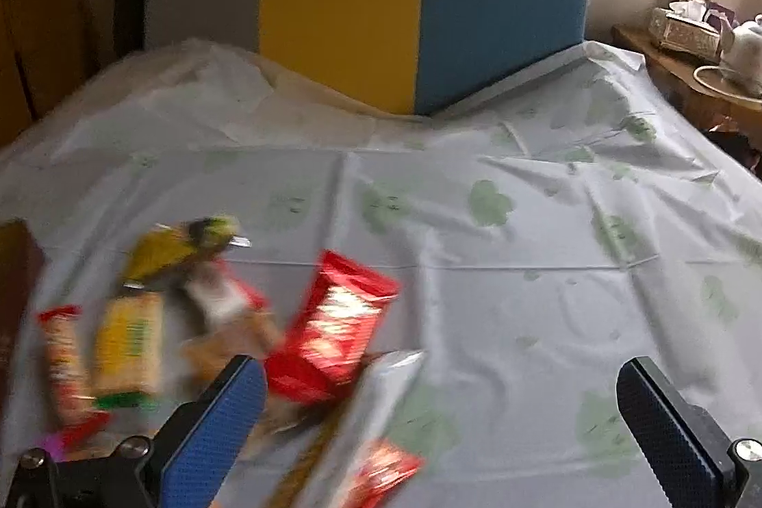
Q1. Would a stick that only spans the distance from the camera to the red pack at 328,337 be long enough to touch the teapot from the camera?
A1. No.

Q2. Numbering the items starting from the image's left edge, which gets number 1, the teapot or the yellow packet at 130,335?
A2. The yellow packet.

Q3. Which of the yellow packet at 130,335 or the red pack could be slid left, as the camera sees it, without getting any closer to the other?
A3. The yellow packet.

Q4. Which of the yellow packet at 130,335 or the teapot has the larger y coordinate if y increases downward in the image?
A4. The yellow packet.

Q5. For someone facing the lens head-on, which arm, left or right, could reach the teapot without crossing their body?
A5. Left.

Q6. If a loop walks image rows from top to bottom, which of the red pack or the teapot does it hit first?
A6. The teapot.

